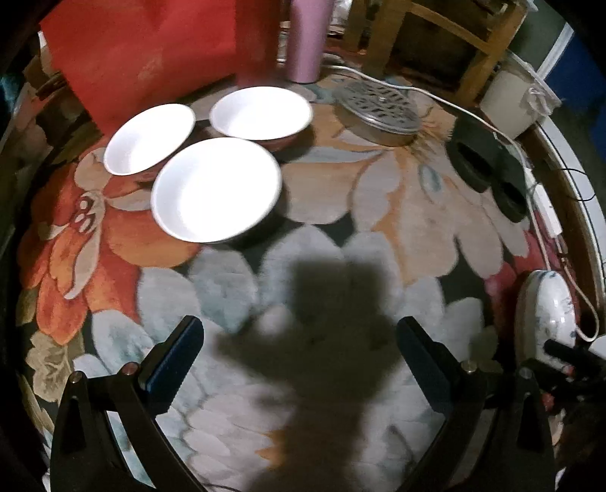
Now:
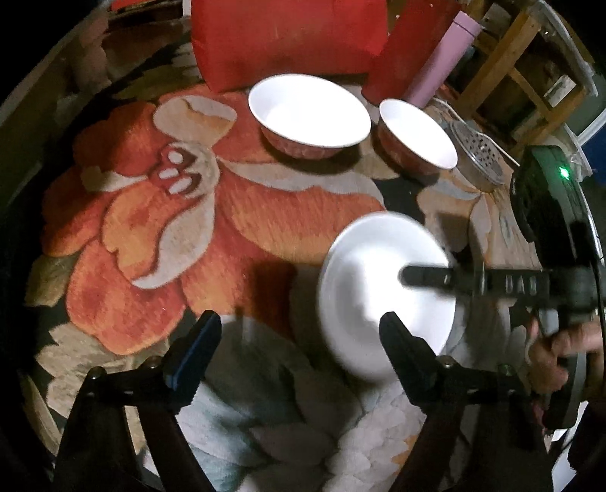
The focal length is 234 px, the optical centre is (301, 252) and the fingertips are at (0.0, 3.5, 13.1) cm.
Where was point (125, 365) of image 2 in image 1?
[64, 352]
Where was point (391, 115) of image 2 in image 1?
[225, 110]
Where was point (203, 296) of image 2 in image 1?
[94, 299]
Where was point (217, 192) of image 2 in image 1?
[102, 224]
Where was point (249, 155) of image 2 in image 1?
[123, 188]
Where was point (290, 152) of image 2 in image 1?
[144, 179]
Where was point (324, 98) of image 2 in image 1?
[158, 123]
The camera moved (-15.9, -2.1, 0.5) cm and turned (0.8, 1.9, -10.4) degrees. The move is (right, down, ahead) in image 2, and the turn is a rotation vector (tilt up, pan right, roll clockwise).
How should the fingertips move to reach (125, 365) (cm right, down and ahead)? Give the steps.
In image 1: (64, 352)
Lens distortion: too large to triangulate
Depth ≈ 12.2 cm
Right of the camera ≈ -13.3 cm
Down from the camera ≈ 8.5 cm
Offset = (right, down, depth) - fingertips = (-13.3, 8.5, 12.2) - (0.0, 3.5, 13.1) = (-13.3, 5.0, -0.9) cm
If I closed now, would that point be between the fingertips? no
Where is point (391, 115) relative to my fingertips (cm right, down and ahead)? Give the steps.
In image 1: (225, 110)
Lens distortion: too large to triangulate
Depth ≈ 23.1 cm
Right of the camera ≈ 10.8 cm
Down from the camera ≈ -16.5 cm
Offset = (right, down, depth) - fingertips = (10.8, -16.5, 23.1) - (0.0, 3.5, 13.1) = (10.8, -20.0, 10.0) cm
If I closed now, would that point be between the fingertips? no
